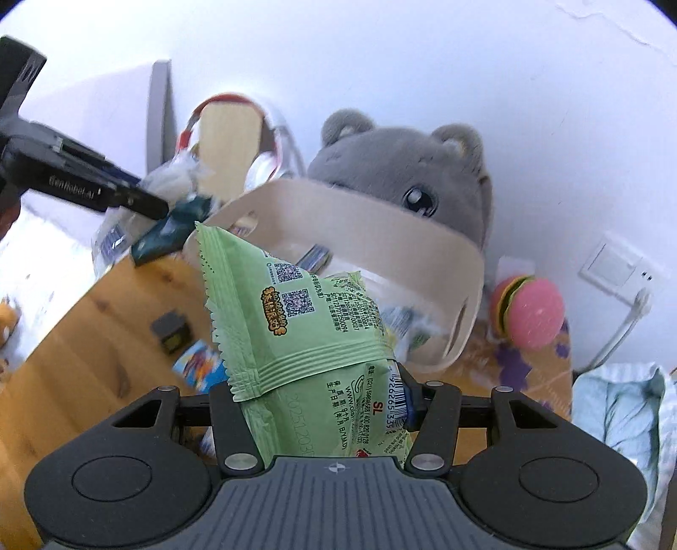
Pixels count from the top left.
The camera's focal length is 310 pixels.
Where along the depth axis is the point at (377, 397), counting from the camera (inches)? Estimated at 3.5 inches.
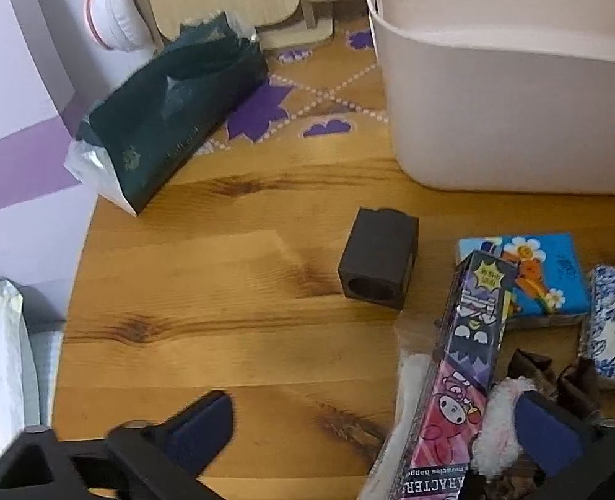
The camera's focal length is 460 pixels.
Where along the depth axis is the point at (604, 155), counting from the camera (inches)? Estimated at 8.2 inches.
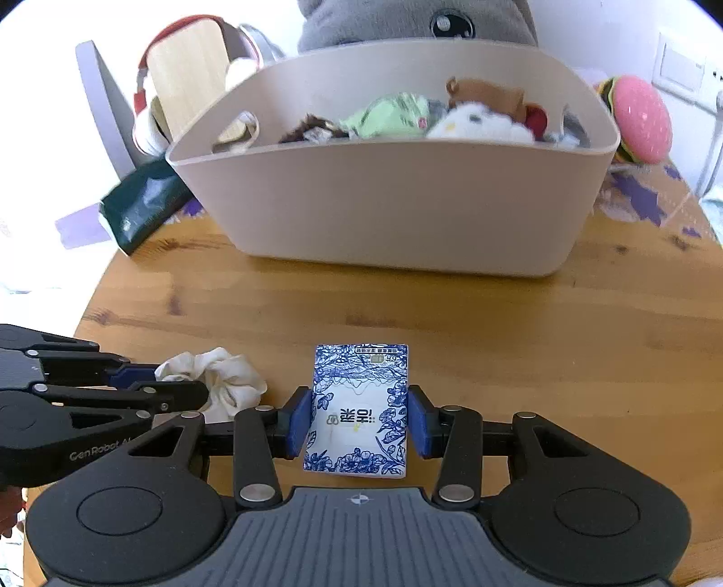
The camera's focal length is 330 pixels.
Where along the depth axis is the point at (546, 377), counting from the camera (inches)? Estimated at 6.9 inches.
